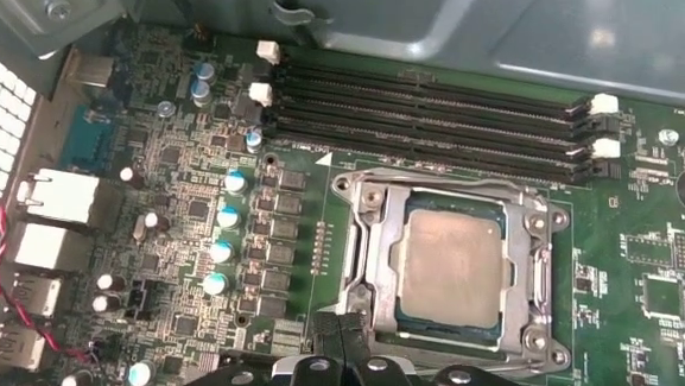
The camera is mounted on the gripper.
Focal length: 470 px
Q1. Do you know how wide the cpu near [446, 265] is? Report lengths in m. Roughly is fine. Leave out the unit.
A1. 0.04

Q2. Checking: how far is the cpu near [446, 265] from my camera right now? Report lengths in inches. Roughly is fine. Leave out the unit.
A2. 7

